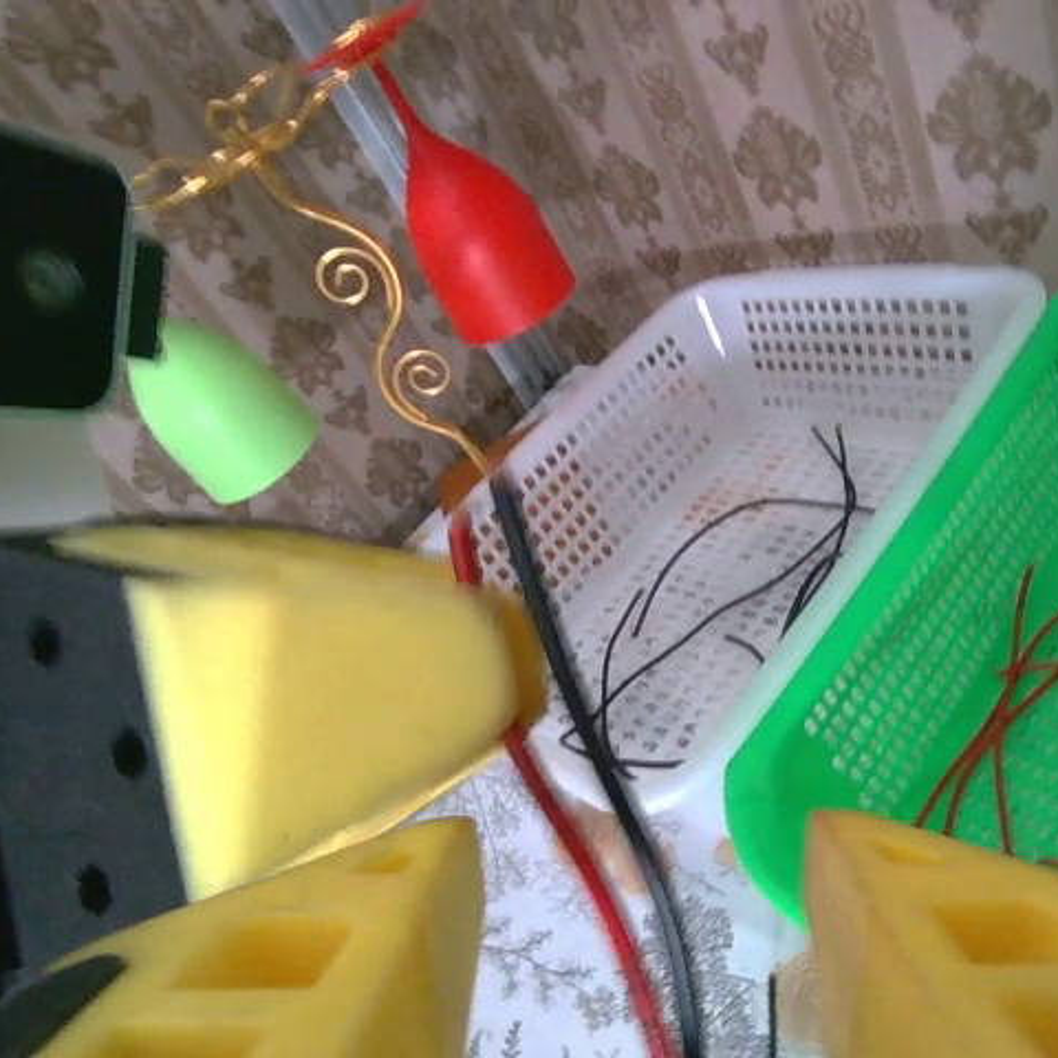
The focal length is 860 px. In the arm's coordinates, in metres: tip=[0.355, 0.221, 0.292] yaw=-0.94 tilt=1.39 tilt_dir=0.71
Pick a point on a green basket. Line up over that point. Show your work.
Green basket: at (893, 664)
Where the gripper would land: below the image
Gap right in the image ≈ 0.025 m
Gap up in the image ≈ 0.199 m
Image right, in the arm's axes = (cos(yaw), sin(yaw)) = (cos(-0.94), sin(-0.94)) = (0.590, -0.808)
Image up, in the arm's axes = (-sin(yaw), cos(yaw)) = (0.808, 0.590)
Move = gap right × image right + gap up × image up = 0.025 × (0.590, -0.808) + 0.199 × (0.808, 0.590) = (0.176, 0.097) m
Target = tip + move = (0.355, 0.221) + (0.176, 0.097) = (0.531, 0.318) m
Distance to move = √(0.176² + 0.097²) = 0.201 m
Lined up already (within 0.02 m)? 0.201 ≥ 0.02, so no
